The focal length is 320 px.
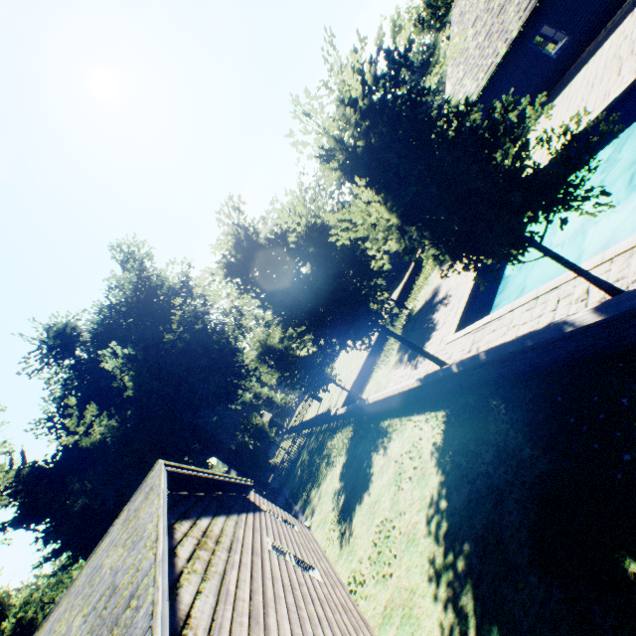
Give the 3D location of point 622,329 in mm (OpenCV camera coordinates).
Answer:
(4441, 167, 4637)

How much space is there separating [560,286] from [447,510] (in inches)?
220

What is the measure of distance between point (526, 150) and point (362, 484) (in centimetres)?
1128

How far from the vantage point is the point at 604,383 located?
16.2ft

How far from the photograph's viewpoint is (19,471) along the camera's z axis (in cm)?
3127

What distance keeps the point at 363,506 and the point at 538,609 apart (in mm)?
7265

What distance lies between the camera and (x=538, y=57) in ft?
57.2

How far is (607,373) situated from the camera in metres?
4.96

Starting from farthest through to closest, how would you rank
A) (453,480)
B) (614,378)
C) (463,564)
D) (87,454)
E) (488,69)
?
(87,454) → (488,69) → (453,480) → (463,564) → (614,378)

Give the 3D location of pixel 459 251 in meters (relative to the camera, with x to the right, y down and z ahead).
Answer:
(2.16, -1.01, 4.86)

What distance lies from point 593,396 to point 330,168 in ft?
18.3

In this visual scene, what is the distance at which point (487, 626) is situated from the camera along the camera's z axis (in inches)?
179

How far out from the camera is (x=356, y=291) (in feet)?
32.7

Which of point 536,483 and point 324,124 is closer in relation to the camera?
point 536,483

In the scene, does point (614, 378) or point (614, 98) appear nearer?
point (614, 378)

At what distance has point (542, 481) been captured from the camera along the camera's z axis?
16.3ft

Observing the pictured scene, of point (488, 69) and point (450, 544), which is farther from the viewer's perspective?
point (488, 69)

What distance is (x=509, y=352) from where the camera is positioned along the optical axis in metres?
6.34

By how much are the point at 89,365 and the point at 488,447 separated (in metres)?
46.4

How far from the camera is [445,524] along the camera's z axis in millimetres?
6504

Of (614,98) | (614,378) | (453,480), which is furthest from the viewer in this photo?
(614,98)

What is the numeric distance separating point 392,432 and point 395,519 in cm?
375

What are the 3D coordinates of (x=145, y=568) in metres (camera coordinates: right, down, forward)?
(-1.59, 2.31, 2.93)
